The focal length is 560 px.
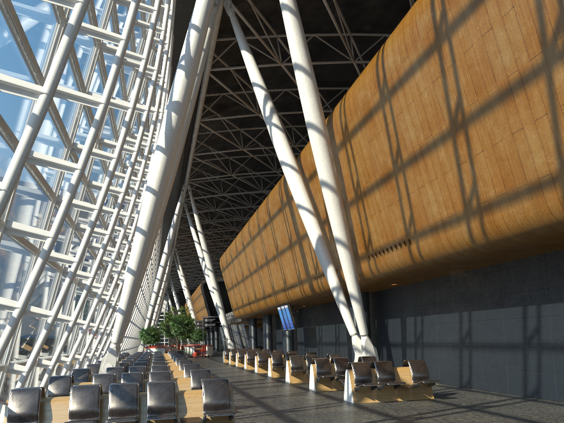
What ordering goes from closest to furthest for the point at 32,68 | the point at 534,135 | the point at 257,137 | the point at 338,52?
1. the point at 32,68
2. the point at 534,135
3. the point at 338,52
4. the point at 257,137

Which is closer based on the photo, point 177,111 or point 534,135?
point 534,135

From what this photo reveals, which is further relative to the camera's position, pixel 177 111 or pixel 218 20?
pixel 218 20

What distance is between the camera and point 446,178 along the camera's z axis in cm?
1164

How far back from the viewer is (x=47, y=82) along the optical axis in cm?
616

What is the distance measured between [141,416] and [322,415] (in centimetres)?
371

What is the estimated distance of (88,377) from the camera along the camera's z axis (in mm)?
13412

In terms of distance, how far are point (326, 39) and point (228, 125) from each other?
12611 mm

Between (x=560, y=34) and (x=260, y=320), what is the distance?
128 ft

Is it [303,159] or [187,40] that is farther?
[303,159]

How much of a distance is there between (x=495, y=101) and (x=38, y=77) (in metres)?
7.29

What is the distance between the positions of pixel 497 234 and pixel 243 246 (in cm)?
2435

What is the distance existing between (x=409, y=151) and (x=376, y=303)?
901 centimetres

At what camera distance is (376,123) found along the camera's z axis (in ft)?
46.3

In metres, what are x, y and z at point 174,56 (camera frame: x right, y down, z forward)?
(-4.79, -6.84, 26.07)

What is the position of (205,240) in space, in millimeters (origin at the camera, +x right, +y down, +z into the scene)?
(-6506, 2511, 47806)

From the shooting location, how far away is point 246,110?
40388 millimetres

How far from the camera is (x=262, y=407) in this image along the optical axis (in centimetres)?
1155

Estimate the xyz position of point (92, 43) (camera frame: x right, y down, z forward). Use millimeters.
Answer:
(-3761, -3312, 11639)

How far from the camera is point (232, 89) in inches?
1439

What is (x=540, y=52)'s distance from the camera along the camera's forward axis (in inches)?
340

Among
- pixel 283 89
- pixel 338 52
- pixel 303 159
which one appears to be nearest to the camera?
pixel 303 159

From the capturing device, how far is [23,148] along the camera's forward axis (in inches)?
234
